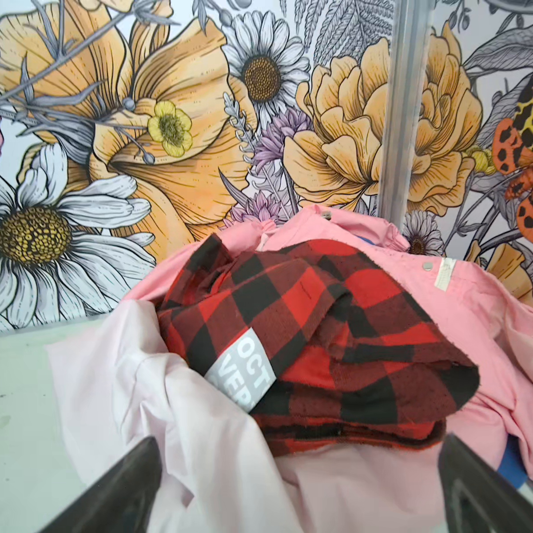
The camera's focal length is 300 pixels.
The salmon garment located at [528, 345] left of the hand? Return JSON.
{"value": false}

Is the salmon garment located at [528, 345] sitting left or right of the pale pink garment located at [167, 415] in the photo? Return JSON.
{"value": "right"}

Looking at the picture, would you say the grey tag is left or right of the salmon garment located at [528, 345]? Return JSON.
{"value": "left"}

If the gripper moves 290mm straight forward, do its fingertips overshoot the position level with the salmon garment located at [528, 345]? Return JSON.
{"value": true}

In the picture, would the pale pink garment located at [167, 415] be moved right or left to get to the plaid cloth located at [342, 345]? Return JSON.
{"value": "right"}

